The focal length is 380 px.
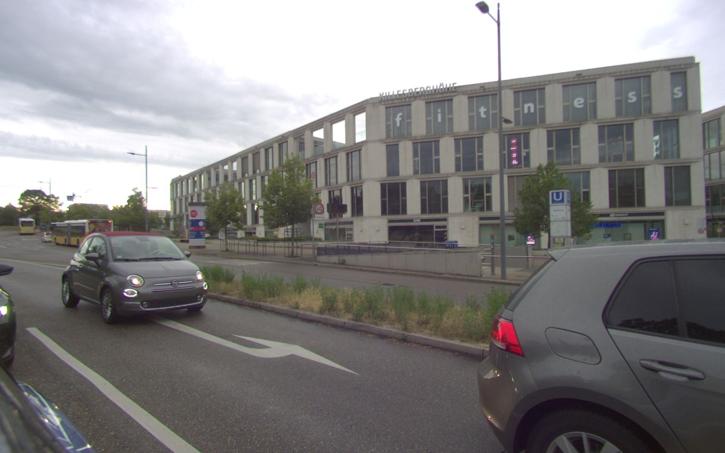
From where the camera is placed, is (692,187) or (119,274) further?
(692,187)

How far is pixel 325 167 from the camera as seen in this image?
47.1 meters

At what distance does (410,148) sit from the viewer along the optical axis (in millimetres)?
39564

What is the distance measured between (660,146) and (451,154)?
17.5 m

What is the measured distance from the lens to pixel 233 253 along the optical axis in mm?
30030

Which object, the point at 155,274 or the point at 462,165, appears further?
the point at 462,165

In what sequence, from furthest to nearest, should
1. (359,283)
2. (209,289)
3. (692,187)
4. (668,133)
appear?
(668,133), (692,187), (359,283), (209,289)

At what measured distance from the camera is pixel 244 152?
209 ft

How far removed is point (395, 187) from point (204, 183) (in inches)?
2026

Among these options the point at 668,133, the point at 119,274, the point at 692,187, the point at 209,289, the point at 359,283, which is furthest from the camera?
the point at 668,133

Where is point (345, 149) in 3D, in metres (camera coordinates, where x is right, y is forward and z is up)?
(-1.91, 43.44, 8.52)

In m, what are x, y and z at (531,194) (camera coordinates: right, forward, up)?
(11.70, 26.65, 2.15)

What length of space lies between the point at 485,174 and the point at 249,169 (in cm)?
3928

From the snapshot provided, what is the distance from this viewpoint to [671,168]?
109ft

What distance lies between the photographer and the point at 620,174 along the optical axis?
34964 millimetres

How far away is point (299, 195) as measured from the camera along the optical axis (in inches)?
970

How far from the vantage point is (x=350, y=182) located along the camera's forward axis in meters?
43.3

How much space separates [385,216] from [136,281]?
34843mm

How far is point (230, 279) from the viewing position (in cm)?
1080

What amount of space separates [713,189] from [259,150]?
61200 millimetres

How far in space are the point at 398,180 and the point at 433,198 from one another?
391 cm

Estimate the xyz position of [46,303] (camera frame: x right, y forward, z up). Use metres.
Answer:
(-6.69, 8.00, -1.59)
